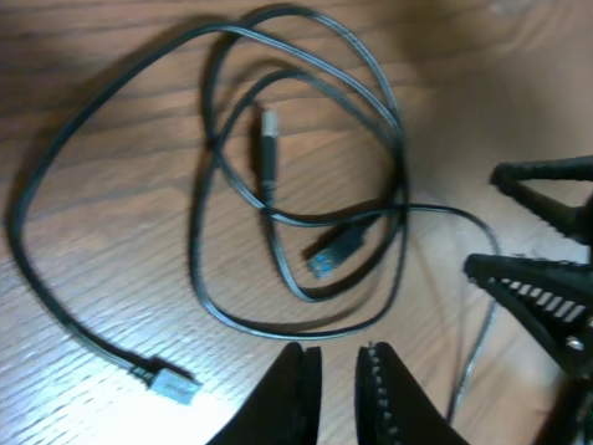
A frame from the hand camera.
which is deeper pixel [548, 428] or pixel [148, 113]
pixel [548, 428]
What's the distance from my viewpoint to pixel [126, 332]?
17.0 cm
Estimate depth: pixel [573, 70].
43.7 cm
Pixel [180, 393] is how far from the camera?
17.8 cm
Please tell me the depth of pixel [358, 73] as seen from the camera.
24.1 cm
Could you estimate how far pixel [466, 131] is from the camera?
30.9 cm
